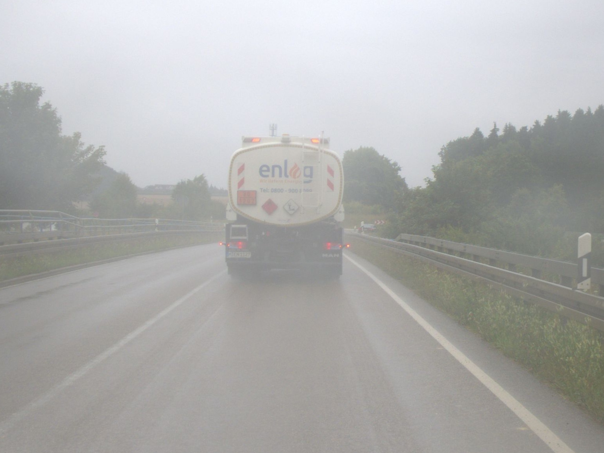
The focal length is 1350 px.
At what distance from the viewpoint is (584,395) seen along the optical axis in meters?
10.6

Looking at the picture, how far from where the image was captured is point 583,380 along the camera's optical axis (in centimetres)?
1098

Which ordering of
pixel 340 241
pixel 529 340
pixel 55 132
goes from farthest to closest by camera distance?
pixel 55 132 → pixel 340 241 → pixel 529 340

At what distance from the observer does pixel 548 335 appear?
13.6 metres

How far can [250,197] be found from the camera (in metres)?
27.5

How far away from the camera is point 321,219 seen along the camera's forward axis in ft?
90.2

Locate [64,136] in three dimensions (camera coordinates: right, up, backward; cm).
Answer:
(-1072, 403, -6099)

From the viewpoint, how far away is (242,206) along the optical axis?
89.6ft

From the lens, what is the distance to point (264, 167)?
89.8ft

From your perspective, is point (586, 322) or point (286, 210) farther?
point (286, 210)

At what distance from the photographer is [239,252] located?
27.1 meters

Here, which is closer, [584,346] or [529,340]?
[584,346]

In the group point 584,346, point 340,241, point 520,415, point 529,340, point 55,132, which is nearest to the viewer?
point 520,415

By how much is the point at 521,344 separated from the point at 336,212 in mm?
13267

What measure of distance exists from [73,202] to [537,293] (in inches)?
2309

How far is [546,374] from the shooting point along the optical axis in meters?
12.3

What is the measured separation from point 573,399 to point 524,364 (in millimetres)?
2324

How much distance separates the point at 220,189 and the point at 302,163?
1.72 metres

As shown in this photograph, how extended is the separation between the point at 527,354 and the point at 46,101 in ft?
165

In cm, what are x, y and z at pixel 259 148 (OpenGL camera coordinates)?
(-87, 159, -2749)

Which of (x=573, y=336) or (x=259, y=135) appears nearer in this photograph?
(x=573, y=336)

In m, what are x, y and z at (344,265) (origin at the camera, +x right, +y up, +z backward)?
(0.87, -0.79, -27.30)

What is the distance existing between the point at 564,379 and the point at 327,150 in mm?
16123
